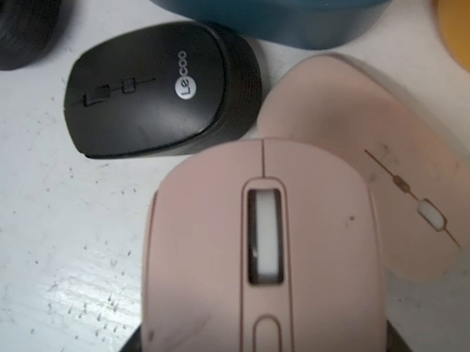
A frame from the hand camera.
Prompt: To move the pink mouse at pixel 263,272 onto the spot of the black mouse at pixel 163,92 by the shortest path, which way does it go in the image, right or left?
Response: left

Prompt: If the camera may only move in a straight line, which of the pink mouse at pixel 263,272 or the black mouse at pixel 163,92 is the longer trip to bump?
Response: the black mouse

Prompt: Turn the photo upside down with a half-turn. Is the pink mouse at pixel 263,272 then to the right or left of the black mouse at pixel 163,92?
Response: left

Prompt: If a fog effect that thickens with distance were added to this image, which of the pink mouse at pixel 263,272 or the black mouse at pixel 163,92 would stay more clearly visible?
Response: the pink mouse

